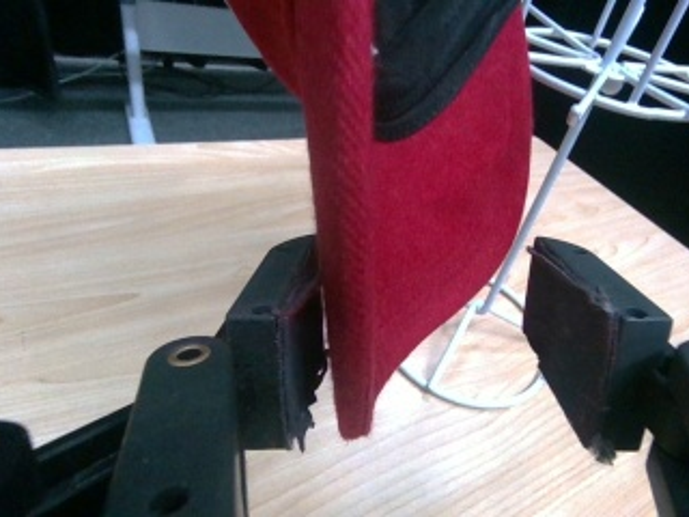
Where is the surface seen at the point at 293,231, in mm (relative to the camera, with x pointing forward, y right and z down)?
(396, -41, -23)

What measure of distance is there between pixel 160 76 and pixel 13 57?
51.9 centimetres

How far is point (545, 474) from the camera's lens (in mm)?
269

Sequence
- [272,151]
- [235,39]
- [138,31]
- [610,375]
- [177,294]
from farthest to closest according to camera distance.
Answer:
1. [235,39]
2. [138,31]
3. [272,151]
4. [177,294]
5. [610,375]

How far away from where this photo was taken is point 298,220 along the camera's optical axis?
409 mm

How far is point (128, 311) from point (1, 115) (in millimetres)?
1517

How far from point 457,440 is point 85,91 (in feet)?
5.953

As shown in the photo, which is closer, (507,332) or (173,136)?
(507,332)

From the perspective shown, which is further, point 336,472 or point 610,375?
point 336,472

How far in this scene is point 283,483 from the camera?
240mm

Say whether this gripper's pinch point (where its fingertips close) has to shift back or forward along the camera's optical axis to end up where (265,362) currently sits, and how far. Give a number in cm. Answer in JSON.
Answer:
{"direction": "back", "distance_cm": 3.9}

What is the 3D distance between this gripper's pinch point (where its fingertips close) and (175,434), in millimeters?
69

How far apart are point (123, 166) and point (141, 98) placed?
1254 mm

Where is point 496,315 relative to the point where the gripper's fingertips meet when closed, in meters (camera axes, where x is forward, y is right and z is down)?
(0.249, 0.101, 0.038)

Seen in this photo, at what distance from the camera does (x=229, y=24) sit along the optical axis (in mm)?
1521

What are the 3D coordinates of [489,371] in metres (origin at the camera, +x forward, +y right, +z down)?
(0.319, 0.102, 0.079)

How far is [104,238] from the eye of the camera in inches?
13.76

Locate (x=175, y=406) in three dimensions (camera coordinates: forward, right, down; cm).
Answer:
(6.1, -2.1, 1.9)

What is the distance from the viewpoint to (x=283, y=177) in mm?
454

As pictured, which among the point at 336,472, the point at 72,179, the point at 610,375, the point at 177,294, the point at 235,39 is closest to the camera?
the point at 610,375

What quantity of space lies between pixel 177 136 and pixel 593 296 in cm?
162.4

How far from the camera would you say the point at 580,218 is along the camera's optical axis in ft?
1.676

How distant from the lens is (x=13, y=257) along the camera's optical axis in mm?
321

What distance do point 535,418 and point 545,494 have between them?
49 millimetres

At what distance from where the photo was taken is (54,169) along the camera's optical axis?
39.8cm

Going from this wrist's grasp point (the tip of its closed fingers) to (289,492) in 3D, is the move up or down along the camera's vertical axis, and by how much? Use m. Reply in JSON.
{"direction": "down", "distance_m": 0.110}

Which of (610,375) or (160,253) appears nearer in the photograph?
(610,375)
